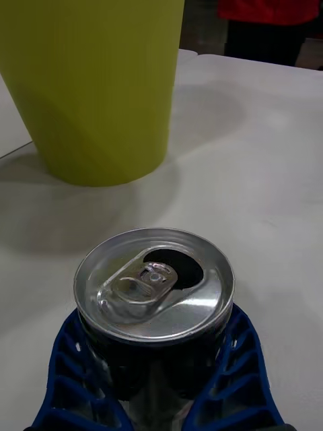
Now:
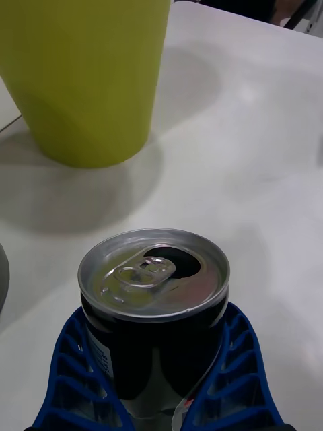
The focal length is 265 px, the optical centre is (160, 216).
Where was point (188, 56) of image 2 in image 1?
[207, 91]
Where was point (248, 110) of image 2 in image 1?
[275, 133]
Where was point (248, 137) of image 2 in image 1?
[278, 157]
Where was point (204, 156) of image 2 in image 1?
[228, 175]
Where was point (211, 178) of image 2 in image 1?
[237, 197]
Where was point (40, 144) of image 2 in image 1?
[45, 161]
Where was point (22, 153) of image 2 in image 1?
[27, 172]
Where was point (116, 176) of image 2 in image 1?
[124, 195]
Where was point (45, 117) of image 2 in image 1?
[47, 122]
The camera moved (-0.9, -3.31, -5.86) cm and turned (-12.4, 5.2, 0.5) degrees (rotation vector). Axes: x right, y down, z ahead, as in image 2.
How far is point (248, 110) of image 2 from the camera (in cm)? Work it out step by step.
Match in image 1: (275, 133)
Lens distortion: small
With the camera's turn undone = (275, 133) rotated by (12.4, -5.2, -0.5) degrees = (256, 68)
Parallax in y = 68 - 110 = -42 px
Pixels from centre = 68 - 216 = -148 px
Depth = (focal length · move down - pixels from centre · move ahead) / parallax = (265 · (-3.31) - (-148) · (-5.86)) / (-42) = (-877.15 - 867.28) / (-42) = -1744.43 / (-42) = 41.5 cm
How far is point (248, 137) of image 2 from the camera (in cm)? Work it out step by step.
Match in image 1: (278, 157)
Lens distortion: small
With the camera's turn undone = (278, 157) rotated by (12.4, -5.2, -0.5) degrees = (257, 95)
Parallax in y = 95 - 137 = -42 px
Pixels from centre = 95 - 216 = -121 px
Depth = (focal length · move down - pixels from centre · move ahead) / parallax = (265 · (-3.31) - (-121) · (-5.86)) / (-42) = (-877.15 - 709.06) / (-42) = -1586.21 / (-42) = 37.8 cm
